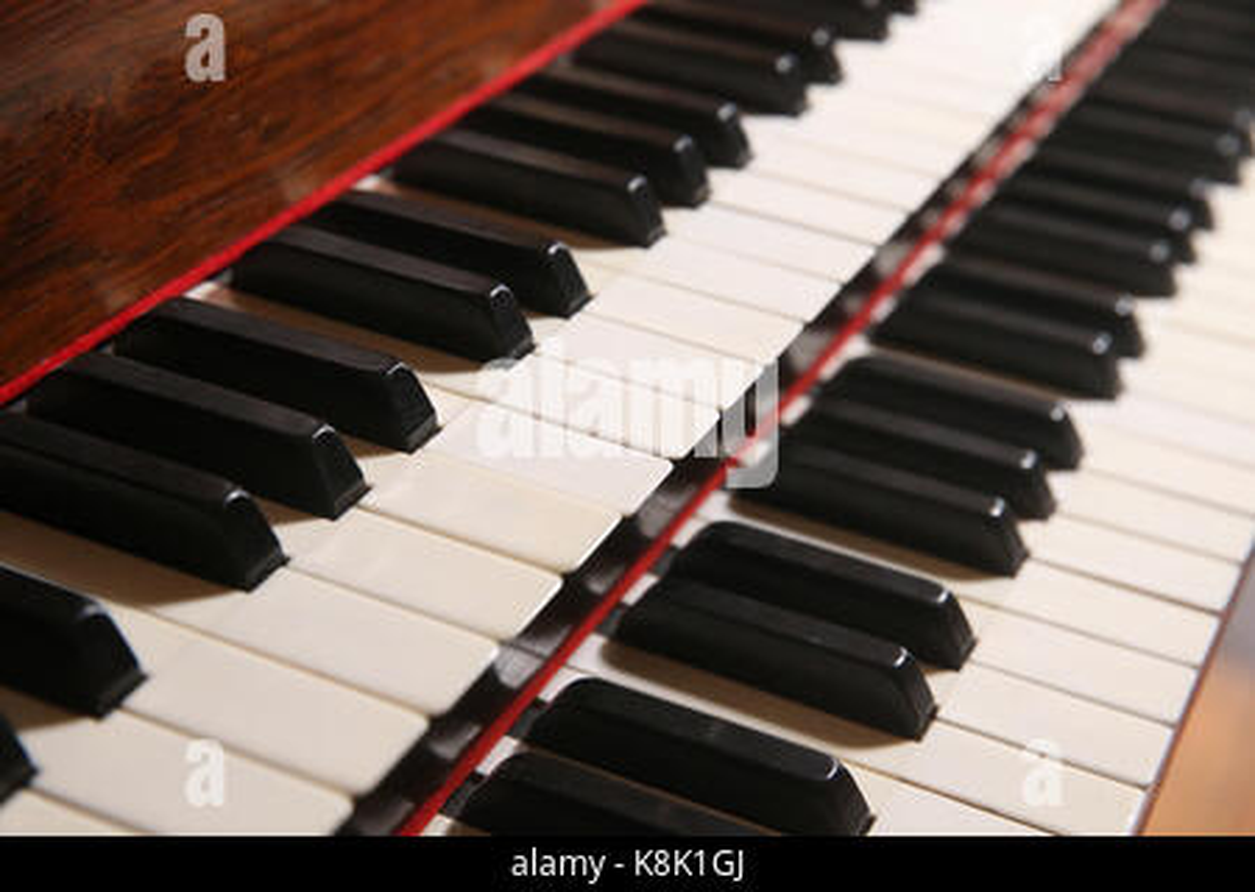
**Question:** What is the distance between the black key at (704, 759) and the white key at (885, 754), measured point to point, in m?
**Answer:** 0.044

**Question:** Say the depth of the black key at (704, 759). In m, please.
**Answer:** 0.529

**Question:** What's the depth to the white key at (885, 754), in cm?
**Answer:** 54.8

